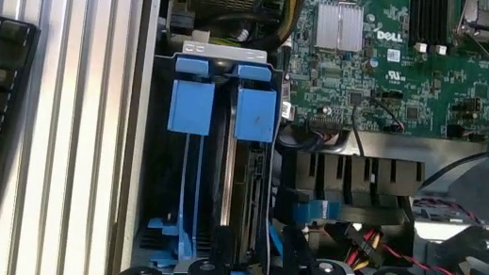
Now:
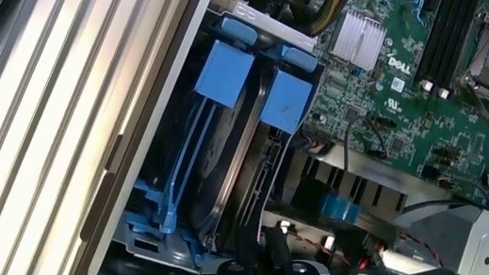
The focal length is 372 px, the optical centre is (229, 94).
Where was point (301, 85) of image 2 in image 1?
[266, 94]
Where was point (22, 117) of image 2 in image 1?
[56, 188]
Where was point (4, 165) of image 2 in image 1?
[53, 234]
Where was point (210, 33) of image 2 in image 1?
[170, 75]
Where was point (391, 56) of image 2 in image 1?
[378, 31]
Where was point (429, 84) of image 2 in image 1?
[423, 45]
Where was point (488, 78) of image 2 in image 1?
[487, 20]
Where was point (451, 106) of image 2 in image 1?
[457, 59]
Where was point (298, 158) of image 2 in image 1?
[302, 158]
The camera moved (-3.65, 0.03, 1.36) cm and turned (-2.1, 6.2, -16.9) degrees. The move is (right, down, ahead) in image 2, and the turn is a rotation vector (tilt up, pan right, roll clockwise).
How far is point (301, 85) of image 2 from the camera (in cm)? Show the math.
Same point in image 1: (266, 94)
Lens distortion: small
Without the rotation = (266, 94) rotated by (2.1, -6.2, 16.9) degrees = (227, 85)
Disparity in x = 227 - 301 = -74 px
Pixels from centre = 227 - 229 = -2 px
Depth = (focal length × move right - pixels from centre × move ahead) / disparity = (372 × (-3.65) - (-2) × 1.36) / (-74) = (-1357.8 - (-2.72)) / (-74) = -1355.08 / (-74) = 18.3 cm
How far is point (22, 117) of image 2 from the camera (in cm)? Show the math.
Same point in image 1: (56, 188)
Lens distortion: small
Without the rotation = (56, 188) rotated by (2.1, -6.2, 16.9) degrees = (-14, 116)
Disparity in x = -14 - 22 = -36 px
Pixels from centre = -14 - 229 = -243 px
Depth = (focal length × move right - pixels from centre × move ahead) / disparity = (372 × (-3.65) - (-243) × 1.36) / (-36) = (-1357.8 - (-330.48)) / (-36) = -1027.32 / (-36) = 28.5 cm
